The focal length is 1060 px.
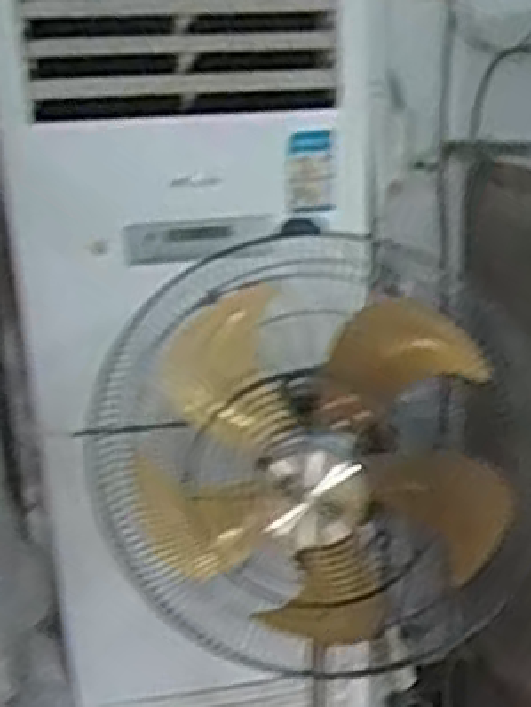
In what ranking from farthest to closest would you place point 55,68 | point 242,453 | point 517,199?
point 517,199
point 55,68
point 242,453

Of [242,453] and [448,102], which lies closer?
[242,453]

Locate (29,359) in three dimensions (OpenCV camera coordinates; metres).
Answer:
(-0.385, 0.014, 1.764)

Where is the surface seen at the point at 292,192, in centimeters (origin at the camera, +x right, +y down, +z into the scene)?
(3.9, -22.6, 157.4)

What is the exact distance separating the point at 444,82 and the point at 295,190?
1.869 ft

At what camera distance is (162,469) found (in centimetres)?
120.7

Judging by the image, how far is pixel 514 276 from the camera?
6.140 ft

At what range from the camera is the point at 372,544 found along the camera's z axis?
46.05 inches

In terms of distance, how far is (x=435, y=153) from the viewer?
2.018 meters

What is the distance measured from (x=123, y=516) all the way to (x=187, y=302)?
0.260 metres

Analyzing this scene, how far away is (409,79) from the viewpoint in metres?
1.922

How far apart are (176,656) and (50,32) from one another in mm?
947

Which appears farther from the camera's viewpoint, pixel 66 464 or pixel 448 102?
pixel 448 102

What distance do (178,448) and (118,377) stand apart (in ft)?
0.337

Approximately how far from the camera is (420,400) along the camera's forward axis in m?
2.009

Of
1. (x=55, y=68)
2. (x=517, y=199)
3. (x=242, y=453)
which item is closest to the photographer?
(x=242, y=453)

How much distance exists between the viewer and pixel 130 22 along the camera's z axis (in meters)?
1.499

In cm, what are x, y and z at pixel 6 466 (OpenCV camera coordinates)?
(-45.9, 20.2, 188.9)

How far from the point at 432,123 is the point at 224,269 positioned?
0.951 meters

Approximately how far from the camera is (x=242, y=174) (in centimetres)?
154.9

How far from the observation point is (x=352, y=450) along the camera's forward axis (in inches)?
46.25

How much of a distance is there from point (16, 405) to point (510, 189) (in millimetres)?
932
